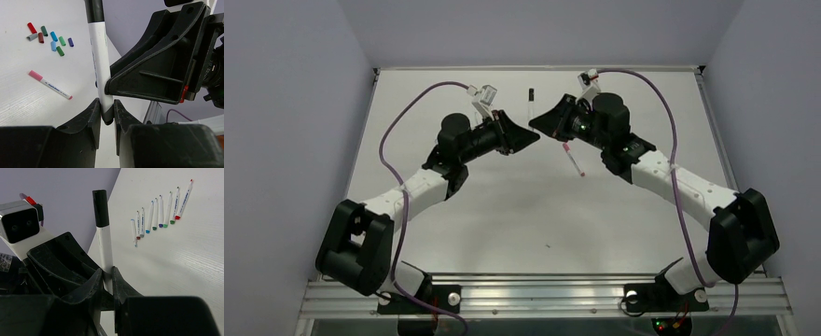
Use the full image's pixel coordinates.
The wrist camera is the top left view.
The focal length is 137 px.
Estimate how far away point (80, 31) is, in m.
0.549
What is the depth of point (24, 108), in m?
0.289
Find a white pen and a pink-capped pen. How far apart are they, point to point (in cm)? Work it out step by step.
White pen: pixel (99, 59), depth ≈ 11.3 cm
Pink-capped pen: pixel (50, 85), depth ≈ 35.3 cm
Gap across the image ≈ 15.1 cm
Depth gap = 35.3 − 11.3 = 24.0 cm
Total distance = √(gap across the image² + depth gap²) = √(15.1² + 24.0²) = 28.4 cm
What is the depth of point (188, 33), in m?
0.140
